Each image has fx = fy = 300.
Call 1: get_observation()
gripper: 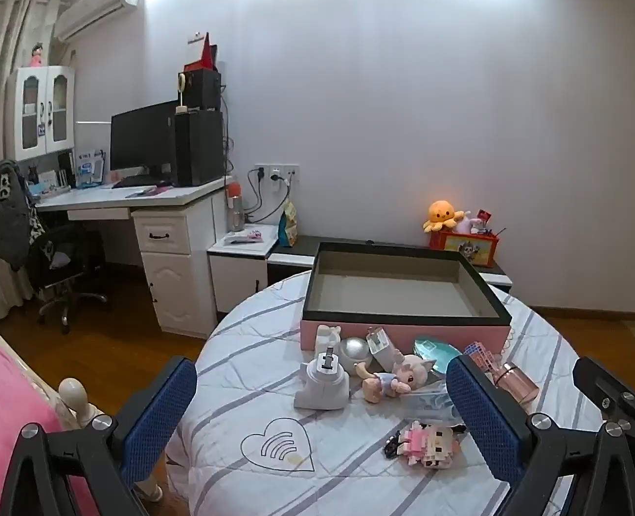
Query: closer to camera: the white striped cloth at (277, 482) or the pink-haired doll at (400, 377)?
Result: The white striped cloth is the nearer one.
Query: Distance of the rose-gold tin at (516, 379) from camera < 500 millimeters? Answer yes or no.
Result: yes
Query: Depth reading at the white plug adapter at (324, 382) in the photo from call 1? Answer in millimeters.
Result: About 273 millimeters.
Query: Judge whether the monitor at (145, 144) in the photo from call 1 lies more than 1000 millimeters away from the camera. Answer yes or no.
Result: yes
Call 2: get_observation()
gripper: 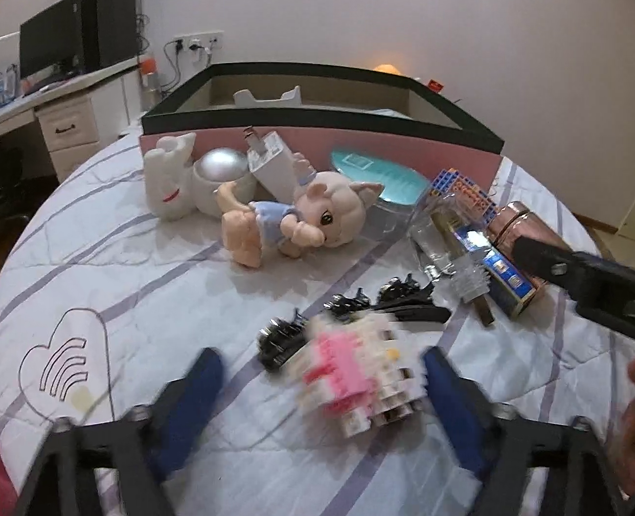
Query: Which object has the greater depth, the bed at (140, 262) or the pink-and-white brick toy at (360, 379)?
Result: The bed is more distant.
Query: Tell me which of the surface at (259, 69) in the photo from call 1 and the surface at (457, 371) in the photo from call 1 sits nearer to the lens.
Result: Looks like the surface at (457, 371) in the photo from call 1.
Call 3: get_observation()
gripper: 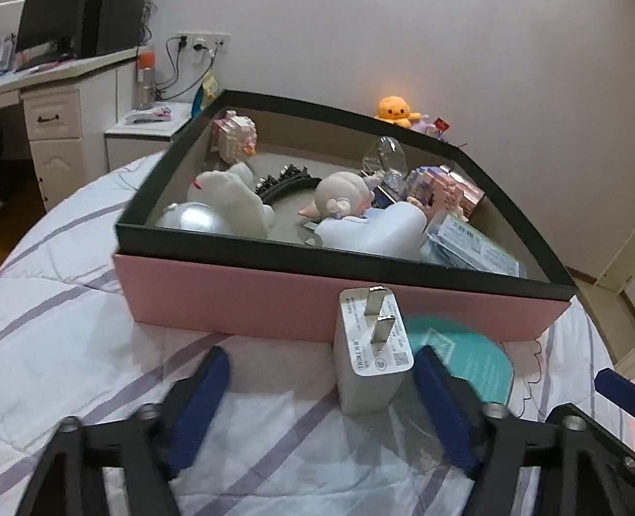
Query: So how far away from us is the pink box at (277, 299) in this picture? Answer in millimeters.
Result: About 124 millimeters.
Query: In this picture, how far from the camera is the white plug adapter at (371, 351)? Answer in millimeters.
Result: Roughly 102 millimeters from the viewpoint.
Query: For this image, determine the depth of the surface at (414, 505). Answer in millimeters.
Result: I'd say 94 millimeters.
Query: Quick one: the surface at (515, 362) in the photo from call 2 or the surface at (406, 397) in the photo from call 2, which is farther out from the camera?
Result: I think the surface at (515, 362) in the photo from call 2.
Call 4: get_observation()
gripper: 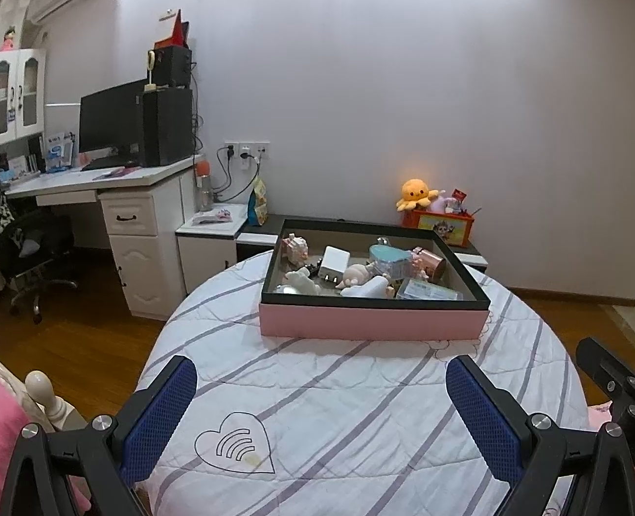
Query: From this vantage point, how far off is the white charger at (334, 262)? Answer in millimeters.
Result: Its depth is about 447 millimeters.
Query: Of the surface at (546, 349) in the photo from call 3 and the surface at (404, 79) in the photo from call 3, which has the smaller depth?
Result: The surface at (546, 349) in the photo from call 3.
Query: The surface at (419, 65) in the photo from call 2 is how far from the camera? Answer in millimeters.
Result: The depth is 1180 millimeters.
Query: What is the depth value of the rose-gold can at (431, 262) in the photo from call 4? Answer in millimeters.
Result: Roughly 447 millimeters from the viewpoint.
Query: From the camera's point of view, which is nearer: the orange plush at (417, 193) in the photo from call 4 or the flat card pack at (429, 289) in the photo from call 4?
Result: The flat card pack, by the look of it.
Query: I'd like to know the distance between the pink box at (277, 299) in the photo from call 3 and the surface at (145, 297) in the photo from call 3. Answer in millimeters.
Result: It's about 60 millimeters.
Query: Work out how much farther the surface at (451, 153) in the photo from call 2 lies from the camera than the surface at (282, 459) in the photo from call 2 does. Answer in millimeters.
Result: That's about 118 millimeters.
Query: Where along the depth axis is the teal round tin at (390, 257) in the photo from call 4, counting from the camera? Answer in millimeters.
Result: Depth: 409 millimeters.
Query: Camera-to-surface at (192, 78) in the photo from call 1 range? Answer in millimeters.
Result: 1165 millimeters from the camera.
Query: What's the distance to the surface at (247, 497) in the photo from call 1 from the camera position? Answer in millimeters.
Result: 185 millimeters.
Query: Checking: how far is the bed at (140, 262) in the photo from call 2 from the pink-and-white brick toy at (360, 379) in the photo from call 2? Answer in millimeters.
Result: That's roughly 130 millimeters.
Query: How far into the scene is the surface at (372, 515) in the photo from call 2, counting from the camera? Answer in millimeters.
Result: About 74 millimeters.
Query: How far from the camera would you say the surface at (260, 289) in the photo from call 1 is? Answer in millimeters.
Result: 1433 millimeters from the camera.
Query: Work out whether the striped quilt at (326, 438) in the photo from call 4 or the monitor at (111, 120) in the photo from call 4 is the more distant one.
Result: The farther one is the monitor.
